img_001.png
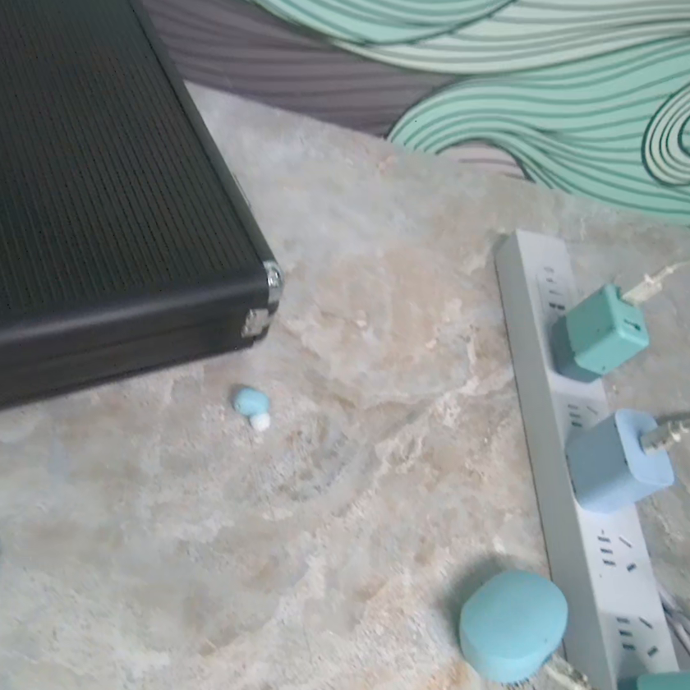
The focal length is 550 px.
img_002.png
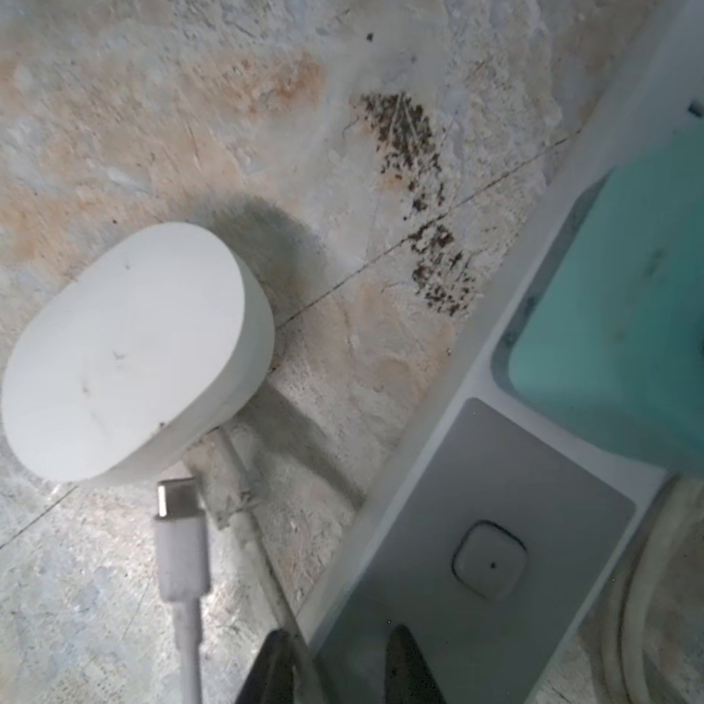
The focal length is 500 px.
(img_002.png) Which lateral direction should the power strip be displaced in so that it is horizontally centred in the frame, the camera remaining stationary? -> Left
